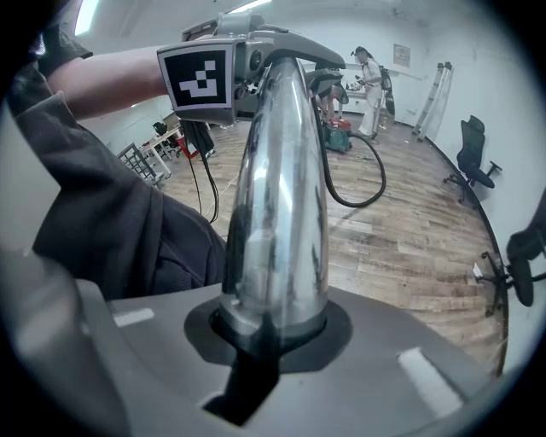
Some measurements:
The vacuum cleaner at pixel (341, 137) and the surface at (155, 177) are one hundred thirty-four inches apart.
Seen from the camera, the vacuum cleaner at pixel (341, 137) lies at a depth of fifty-six inches.
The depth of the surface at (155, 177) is eighty-two inches.
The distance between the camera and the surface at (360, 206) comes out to thirty-nine inches.
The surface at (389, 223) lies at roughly thirty-three inches from the camera.
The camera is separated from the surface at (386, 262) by twenty-seven inches.
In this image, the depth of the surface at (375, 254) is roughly twenty-nine inches.
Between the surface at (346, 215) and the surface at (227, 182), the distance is fifty-six inches.
